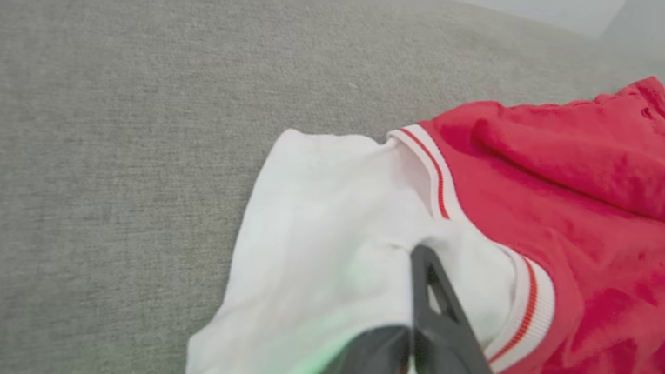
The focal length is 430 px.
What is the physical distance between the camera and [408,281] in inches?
3.40

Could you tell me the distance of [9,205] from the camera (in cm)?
15.6

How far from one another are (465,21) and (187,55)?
208 mm

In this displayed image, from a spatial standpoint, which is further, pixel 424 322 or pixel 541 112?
pixel 541 112

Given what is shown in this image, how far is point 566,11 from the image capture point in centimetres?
61.1

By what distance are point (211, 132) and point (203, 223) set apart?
45mm

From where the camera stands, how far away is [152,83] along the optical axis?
0.203 m

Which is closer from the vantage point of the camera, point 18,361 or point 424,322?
point 424,322

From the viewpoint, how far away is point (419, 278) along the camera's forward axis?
0.087m

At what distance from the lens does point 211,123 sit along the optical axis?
196 mm

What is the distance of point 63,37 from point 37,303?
0.419ft

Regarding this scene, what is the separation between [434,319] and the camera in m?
0.074

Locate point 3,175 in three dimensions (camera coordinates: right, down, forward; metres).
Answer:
(-0.110, -0.004, 0.163)

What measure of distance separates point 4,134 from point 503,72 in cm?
26.4

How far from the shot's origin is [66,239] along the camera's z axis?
15.3cm

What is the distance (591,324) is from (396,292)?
0.424ft

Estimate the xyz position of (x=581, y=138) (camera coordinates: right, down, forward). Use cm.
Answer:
(13.4, -2.7, 21.5)

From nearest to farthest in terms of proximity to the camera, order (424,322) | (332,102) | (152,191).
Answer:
(424,322) → (152,191) → (332,102)

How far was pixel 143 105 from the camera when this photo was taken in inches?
7.65

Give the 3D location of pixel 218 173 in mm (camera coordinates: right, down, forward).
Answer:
(-44, -5, 180)

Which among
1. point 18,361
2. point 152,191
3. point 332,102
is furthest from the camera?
point 332,102

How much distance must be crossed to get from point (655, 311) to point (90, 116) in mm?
255
